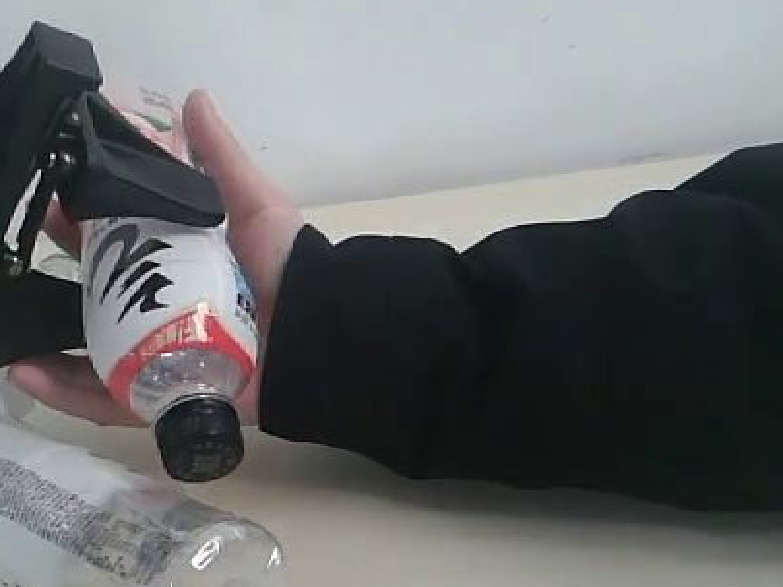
1. Planning a pinch grasp: is the ribbed black cap narrower than the 1.7 inches finger gap? Return a boolean.
True
2. Let me know the depth of the ribbed black cap. Measure in inches. Round it.
11 inches.
